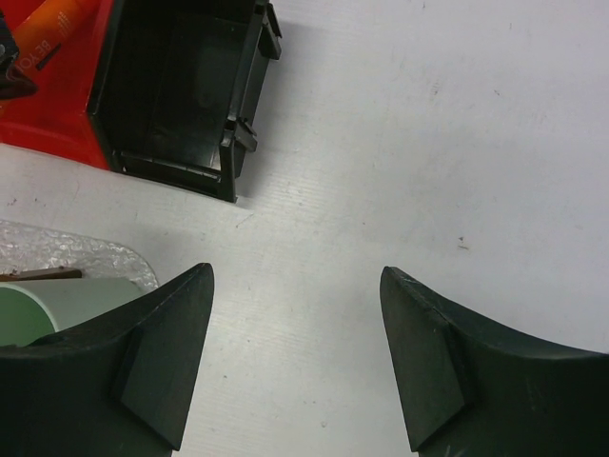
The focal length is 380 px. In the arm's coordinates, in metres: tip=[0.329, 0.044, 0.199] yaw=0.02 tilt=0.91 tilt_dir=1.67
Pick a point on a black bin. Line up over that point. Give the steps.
Black bin: at (181, 86)
Where the gripper would land: (319, 255)
Offset right in the picture: about -0.134 m
Offset up in the picture: about 0.164 m
Picture right, in the arm's axes = (cos(yaw), sin(yaw)) = (cos(0.02), sin(0.02)) = (1.000, 0.020)
Picture up, in the arm's axes = (-sin(yaw), cos(yaw)) = (-0.020, 1.000)
Move = offset right * picture right + offset up * picture up = -0.134 * (1.000, 0.020) + 0.164 * (-0.020, 1.000) = (-0.137, 0.161) m
Target = tip + move = (0.329, 0.044) + (-0.137, 0.161) = (0.192, 0.205) m
Distance to move = sqrt((-0.137)^2 + 0.161^2) = 0.211 m
Lined up before the move (within 0.02 m)? 0.211 >= 0.02, so no
